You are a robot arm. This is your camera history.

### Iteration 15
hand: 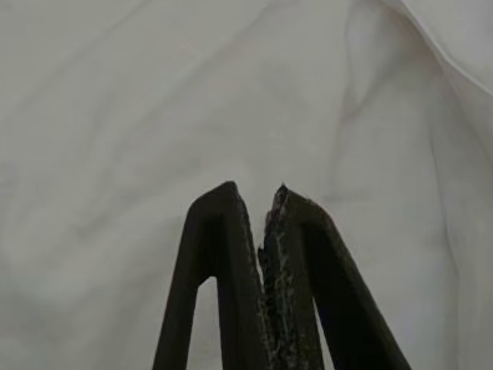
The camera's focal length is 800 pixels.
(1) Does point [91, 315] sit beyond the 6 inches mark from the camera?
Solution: Yep
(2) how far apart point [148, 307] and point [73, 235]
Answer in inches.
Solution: About 1.6 inches

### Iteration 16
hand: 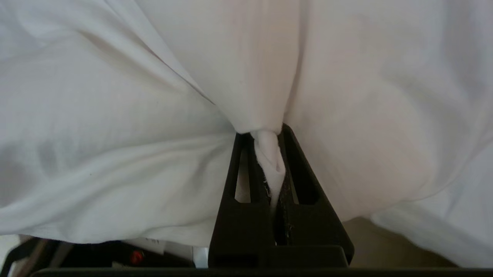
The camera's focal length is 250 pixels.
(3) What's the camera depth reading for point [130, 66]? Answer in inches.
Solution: About 6.7 inches
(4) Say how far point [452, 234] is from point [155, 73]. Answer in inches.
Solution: About 13.4 inches
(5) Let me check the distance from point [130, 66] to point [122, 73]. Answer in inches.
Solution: About 0.4 inches
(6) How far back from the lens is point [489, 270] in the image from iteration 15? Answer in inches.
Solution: About 12.0 inches
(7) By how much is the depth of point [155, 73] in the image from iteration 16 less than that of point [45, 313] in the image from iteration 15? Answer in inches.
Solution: 5.5 inches
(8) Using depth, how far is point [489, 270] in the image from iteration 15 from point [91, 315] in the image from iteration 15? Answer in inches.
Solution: About 6.1 inches
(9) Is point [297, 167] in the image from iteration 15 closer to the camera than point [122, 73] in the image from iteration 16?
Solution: Nope
